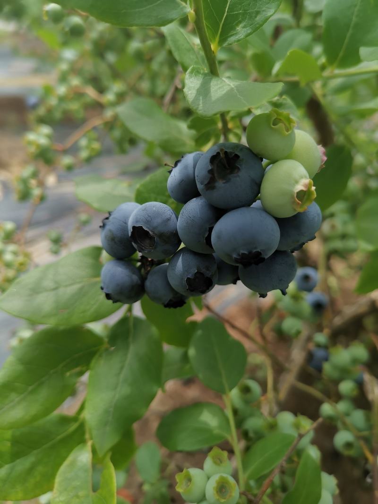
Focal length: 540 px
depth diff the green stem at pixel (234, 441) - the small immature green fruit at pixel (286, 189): 0.075 m.
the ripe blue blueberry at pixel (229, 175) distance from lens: 0.128 m.
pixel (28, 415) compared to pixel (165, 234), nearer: Pixel (165, 234).
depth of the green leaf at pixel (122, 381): 0.174 m.
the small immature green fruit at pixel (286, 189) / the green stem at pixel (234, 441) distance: 0.114 m.
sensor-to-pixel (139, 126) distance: 0.210 m.
